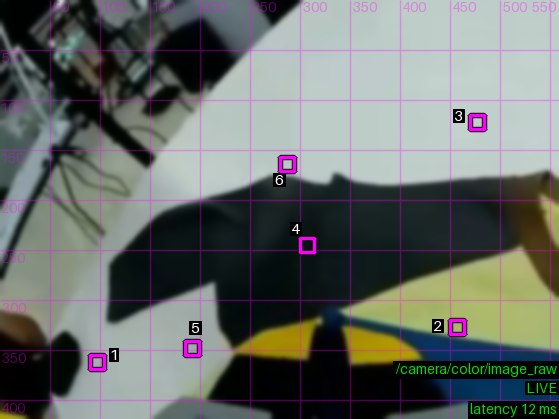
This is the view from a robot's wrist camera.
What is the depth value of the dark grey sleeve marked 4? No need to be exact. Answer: around 0.22 m
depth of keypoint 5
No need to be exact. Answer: around 0.23 m
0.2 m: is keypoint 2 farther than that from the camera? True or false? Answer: false
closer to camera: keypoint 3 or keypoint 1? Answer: keypoint 3
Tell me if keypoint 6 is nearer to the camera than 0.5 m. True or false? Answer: true
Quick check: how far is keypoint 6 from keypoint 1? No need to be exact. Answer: around 0.30 m
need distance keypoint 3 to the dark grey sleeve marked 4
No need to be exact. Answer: around 0.15 m
